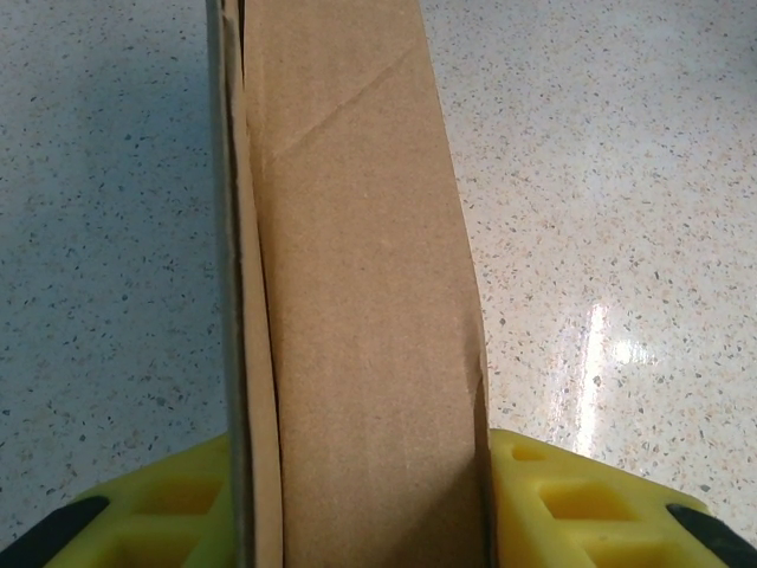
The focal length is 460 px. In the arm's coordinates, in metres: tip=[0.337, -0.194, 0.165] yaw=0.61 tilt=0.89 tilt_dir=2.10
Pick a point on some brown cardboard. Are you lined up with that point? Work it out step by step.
Brown cardboard: pixel (355, 297)
Where the gripper would land if it went straight down: (384, 452)
Offset right in the image ≈ -0.007 m
Offset up in the image ≈ 0.025 m
Image right, in the arm's axes = (cos(yaw), sin(yaw)) = (cos(0.61), sin(0.61)) = (0.820, 0.573)
Image up, in the arm's axes = (-sin(yaw), cos(yaw)) = (-0.573, 0.820)
Move = offset right · image right + offset up · image up = -0.007 · (0.820, 0.573) + 0.025 · (-0.573, 0.820) = (-0.020, 0.016) m
Target = tip + move = (0.337, -0.194) + (-0.020, 0.016) = (0.317, -0.178) m
Distance to move = √((-0.020)² + 0.016²) = 0.026 m
Lined up (within 0.02 m)? 0.026 ≥ 0.02, so no
